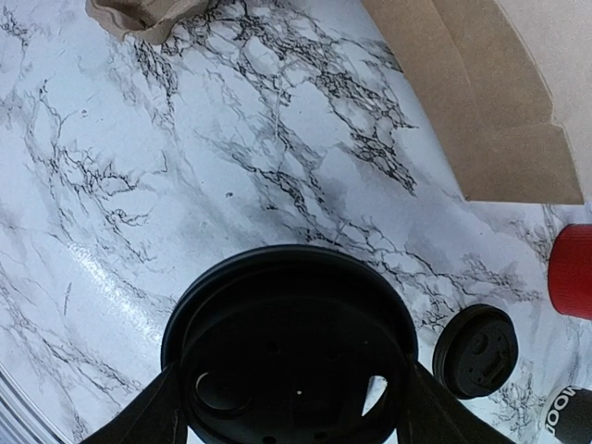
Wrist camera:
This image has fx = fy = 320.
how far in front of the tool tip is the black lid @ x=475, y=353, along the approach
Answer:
8.7cm
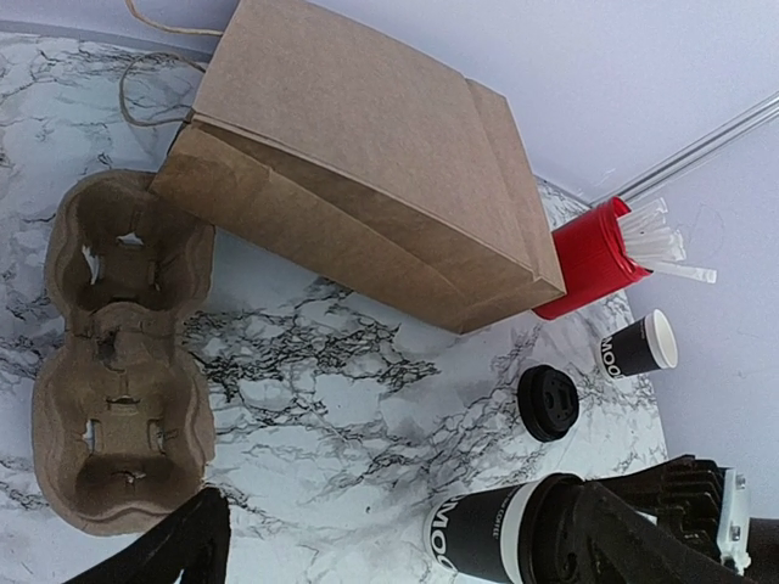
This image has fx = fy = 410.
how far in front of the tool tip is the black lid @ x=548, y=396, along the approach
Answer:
28.0cm
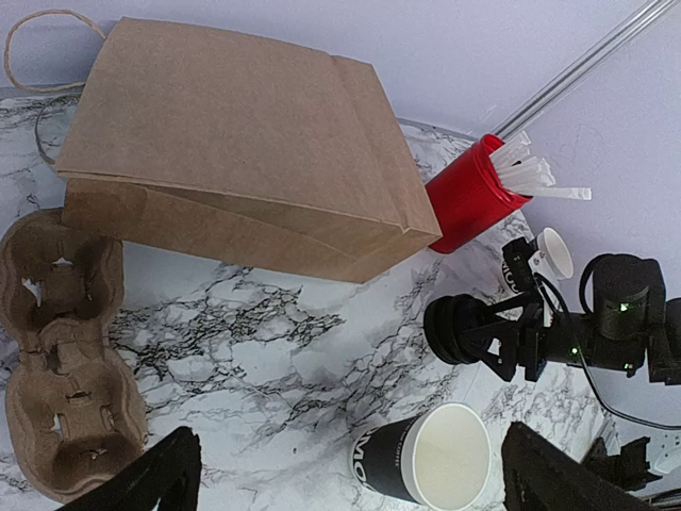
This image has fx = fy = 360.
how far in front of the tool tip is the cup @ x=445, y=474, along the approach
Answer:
9.2cm
